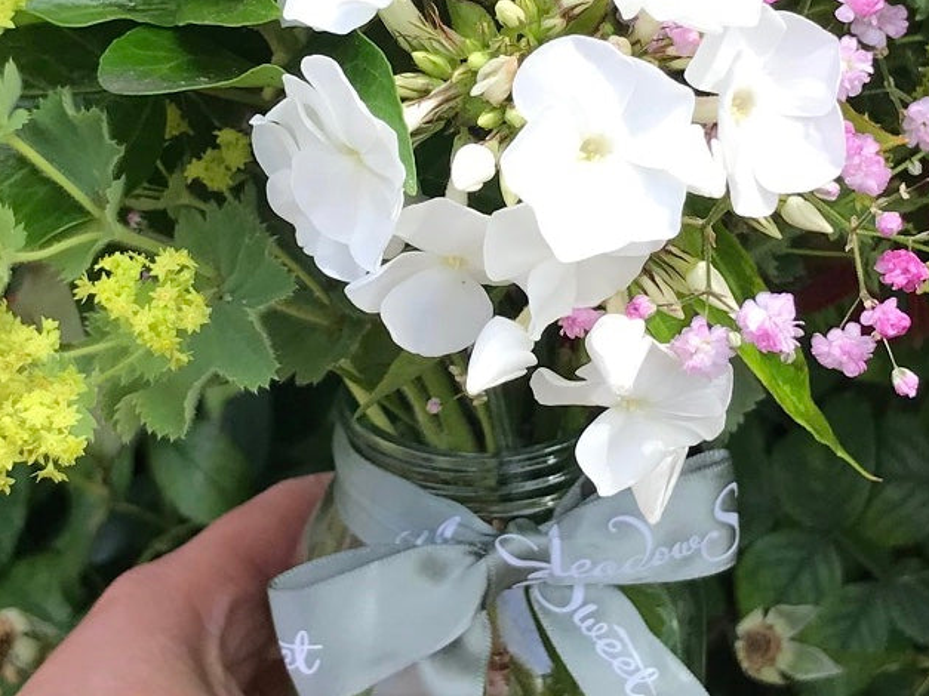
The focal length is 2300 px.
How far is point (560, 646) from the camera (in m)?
0.442
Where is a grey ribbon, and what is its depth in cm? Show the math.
Location: (537, 601)
Opposite edges: (273, 581), (704, 690)
Apparent size = √((704 − 273)² + (690 − 581)²) = 445 px
Physical size ≈ 8.6 cm
Distance from the camera = focal length × physical size ÷ apparent size = 2300 × 8.6 ÷ 445 = 44.4 cm
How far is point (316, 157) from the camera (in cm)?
34.8
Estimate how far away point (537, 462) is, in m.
0.434
